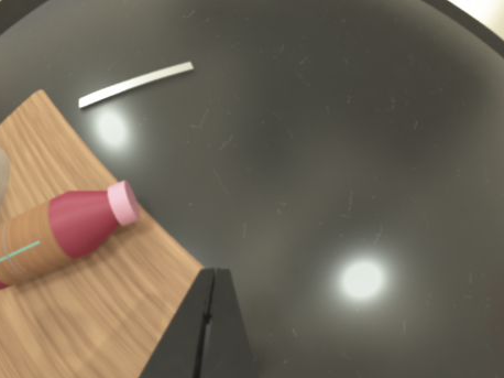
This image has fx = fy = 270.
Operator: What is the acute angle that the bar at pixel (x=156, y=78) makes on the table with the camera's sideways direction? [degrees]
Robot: 23°
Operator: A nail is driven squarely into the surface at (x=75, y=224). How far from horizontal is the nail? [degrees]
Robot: 54°
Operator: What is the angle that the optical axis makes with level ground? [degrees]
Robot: 64°
